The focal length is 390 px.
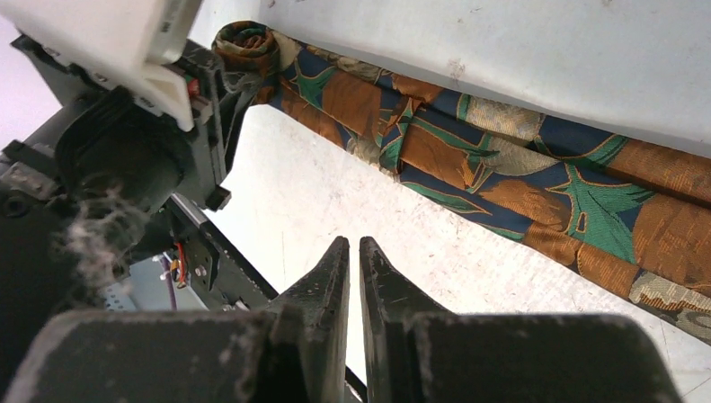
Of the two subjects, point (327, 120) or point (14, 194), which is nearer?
point (14, 194)

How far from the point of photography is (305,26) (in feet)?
0.863

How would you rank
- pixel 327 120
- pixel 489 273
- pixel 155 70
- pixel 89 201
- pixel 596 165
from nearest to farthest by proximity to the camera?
pixel 155 70 < pixel 89 201 < pixel 596 165 < pixel 489 273 < pixel 327 120

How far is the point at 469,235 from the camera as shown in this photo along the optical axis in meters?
0.230

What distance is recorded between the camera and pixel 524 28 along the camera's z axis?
178mm

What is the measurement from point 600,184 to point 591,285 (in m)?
0.058

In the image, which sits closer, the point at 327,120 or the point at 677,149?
the point at 677,149

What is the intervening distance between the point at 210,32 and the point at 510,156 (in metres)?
0.281

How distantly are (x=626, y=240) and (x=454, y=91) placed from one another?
10.5cm

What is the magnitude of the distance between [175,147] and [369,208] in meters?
0.142

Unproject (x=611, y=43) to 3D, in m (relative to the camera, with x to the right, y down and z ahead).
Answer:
(0.107, -0.066, 0.158)

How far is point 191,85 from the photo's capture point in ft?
0.485

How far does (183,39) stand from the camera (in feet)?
0.405

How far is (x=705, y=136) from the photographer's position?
149 mm

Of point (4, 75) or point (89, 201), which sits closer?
point (89, 201)

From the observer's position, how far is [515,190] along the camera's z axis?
18.6 cm

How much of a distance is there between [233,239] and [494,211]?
29.9 centimetres

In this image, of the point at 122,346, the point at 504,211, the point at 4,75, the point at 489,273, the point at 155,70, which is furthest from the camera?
the point at 4,75

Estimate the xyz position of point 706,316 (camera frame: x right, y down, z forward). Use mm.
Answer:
(142, 46, 155)

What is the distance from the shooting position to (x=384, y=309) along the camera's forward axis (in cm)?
7.7

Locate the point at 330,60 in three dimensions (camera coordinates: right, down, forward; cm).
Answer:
(-1.6, -9.1, 24.9)

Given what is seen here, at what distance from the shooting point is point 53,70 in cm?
15.2

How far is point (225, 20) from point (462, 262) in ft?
0.881
